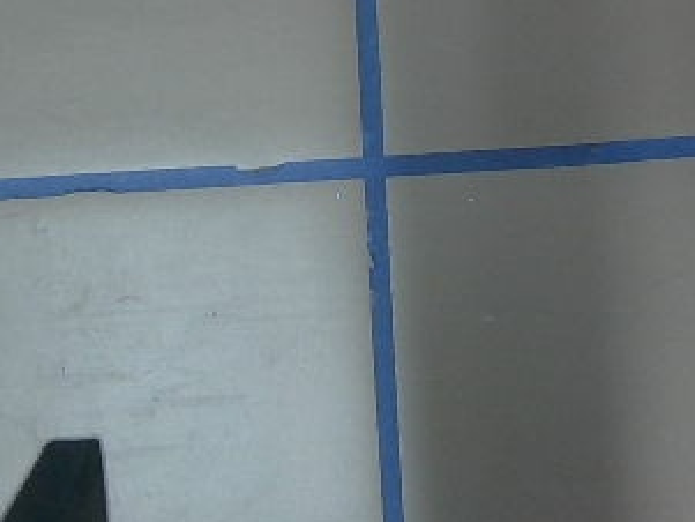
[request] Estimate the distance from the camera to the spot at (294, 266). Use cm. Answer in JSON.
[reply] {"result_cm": 50.2}
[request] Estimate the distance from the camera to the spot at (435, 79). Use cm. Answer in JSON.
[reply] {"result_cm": 48.8}
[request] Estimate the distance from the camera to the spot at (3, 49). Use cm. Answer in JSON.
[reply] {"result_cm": 48.9}
